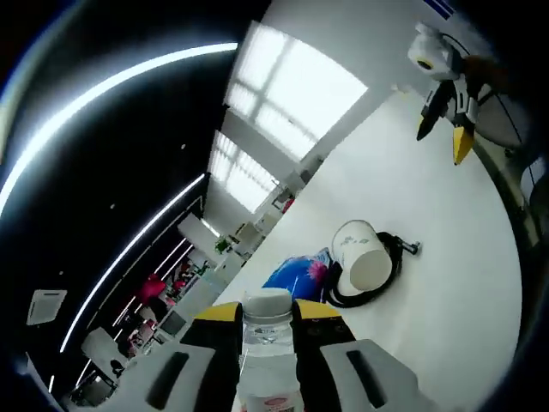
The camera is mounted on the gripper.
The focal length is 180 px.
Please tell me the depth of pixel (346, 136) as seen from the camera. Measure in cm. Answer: 200.4 centimeters from the camera.
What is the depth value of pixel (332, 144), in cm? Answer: Looks like 220.1 centimeters.
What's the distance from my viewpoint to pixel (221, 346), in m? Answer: Depth: 0.063 meters.
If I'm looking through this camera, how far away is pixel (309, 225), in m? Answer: The camera is 0.670 meters from pixel (309, 225).
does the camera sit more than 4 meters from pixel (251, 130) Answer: no
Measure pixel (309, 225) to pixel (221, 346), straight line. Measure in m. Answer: They're about 0.629 meters apart.
